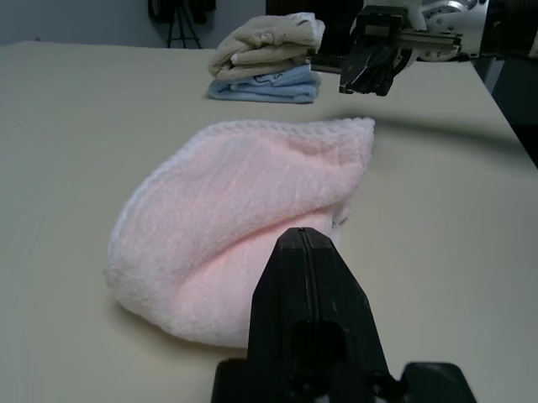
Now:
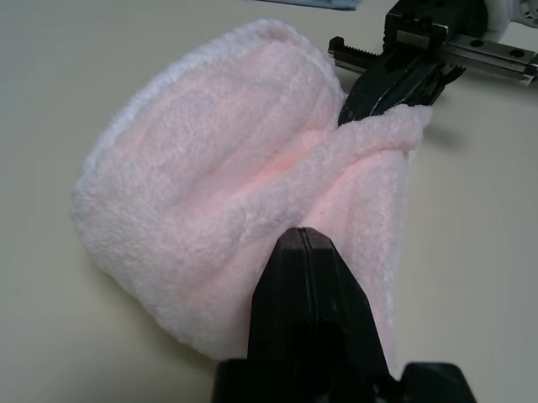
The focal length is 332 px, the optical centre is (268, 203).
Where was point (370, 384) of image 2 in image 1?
on the gripper
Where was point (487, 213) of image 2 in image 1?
[394, 249]
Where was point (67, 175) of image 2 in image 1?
[98, 248]
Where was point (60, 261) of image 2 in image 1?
[99, 305]
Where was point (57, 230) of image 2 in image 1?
[94, 285]
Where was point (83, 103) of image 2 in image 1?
[105, 195]
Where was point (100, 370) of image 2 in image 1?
[131, 370]
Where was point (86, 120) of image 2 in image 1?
[108, 207]
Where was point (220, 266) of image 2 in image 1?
[205, 289]
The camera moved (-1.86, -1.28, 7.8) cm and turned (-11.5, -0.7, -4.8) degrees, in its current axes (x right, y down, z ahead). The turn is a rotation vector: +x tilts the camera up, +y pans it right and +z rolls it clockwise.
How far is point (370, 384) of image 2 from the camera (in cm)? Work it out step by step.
Same point in image 1: it moves with the camera, so can't triangulate
Depth by eye ~ 5.8 cm
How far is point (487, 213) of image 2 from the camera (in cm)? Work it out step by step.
Same point in image 1: (394, 249)
Lens distortion: small
With the camera's turn undone = (394, 249) rotated by (11.5, 0.7, 4.8) degrees = (396, 193)
Parallax in x = 396 - 487 = -91 px
Pixels from centre = 396 - 268 = 128 px
Depth = (focal length * move right - pixels from centre * move ahead) / parallax = (332 * (-1.86) - 128 * 7.8) / (-91) = (-617.52 - 998.4) / (-91) = -1615.92 / (-91) = 17.8 cm
